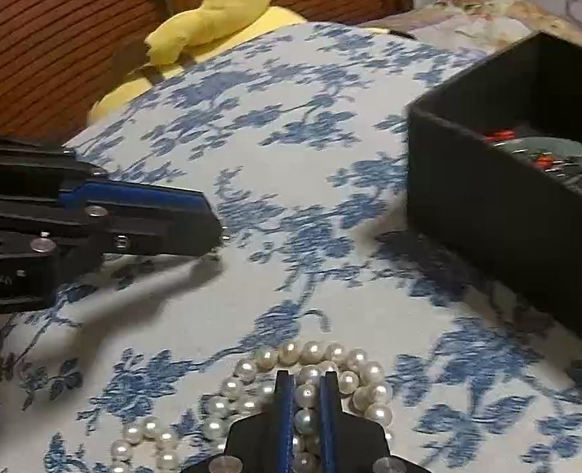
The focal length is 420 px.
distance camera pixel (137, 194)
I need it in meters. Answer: Pixel (137, 194) sits about 0.148 m away.
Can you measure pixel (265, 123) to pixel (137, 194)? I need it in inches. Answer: Estimated: 4.9 in.
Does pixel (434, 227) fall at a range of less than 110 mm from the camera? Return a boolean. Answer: False
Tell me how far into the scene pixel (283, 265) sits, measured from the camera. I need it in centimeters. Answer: Maybe 17.3 cm.
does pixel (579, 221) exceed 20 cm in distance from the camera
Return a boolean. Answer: False
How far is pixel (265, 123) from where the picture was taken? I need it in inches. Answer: Approximately 10.0 in.
